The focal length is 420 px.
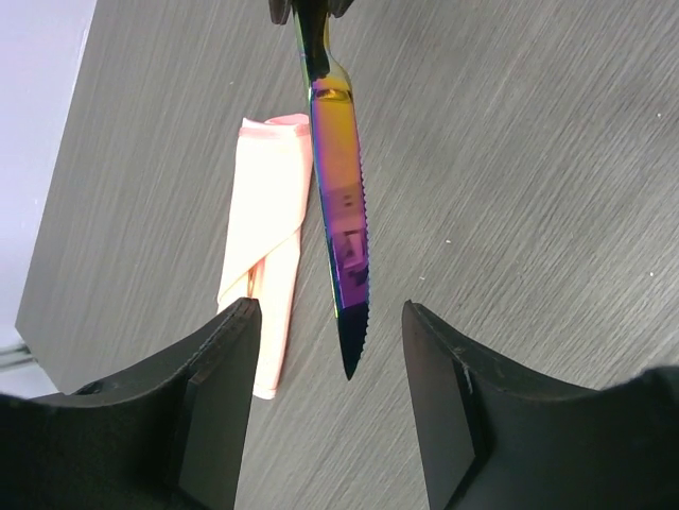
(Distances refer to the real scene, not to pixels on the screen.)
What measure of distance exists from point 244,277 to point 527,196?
0.822 ft

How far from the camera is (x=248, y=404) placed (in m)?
0.129

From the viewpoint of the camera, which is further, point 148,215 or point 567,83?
point 148,215

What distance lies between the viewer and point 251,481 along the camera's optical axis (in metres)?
0.425

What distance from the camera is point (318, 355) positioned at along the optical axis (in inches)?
14.67

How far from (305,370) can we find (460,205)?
0.201m

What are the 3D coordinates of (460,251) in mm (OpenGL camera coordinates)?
(88, 4, -304)

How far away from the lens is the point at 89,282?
555mm

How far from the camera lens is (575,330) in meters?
0.269

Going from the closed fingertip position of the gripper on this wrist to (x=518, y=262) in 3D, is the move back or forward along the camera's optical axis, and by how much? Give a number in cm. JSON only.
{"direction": "forward", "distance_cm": 13.5}

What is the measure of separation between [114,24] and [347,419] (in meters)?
0.520

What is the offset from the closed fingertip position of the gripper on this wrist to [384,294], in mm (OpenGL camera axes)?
(39, -12, -187)

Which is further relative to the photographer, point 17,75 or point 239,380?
point 17,75

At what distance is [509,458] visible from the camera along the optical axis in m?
0.061

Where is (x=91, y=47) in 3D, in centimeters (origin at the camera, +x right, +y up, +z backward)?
(-31.4, 26.5, -51.9)

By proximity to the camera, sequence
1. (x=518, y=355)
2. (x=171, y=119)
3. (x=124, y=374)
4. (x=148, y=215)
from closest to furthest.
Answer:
(x=124, y=374)
(x=518, y=355)
(x=171, y=119)
(x=148, y=215)

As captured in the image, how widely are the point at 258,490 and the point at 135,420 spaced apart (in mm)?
426

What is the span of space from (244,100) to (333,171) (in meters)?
0.290

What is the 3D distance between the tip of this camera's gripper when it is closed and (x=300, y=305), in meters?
0.234

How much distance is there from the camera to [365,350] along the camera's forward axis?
349 millimetres

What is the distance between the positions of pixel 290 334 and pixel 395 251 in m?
0.131

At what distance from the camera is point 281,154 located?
34.2 centimetres

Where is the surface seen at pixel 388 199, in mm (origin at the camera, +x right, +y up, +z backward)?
(38, 46, -329)

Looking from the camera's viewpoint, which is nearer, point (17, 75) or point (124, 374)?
point (124, 374)

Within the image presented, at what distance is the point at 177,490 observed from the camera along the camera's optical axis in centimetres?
7.2

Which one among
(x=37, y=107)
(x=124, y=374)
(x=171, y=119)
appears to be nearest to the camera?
(x=124, y=374)

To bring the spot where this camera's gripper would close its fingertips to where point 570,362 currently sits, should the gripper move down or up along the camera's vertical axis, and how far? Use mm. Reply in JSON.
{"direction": "down", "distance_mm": 51}
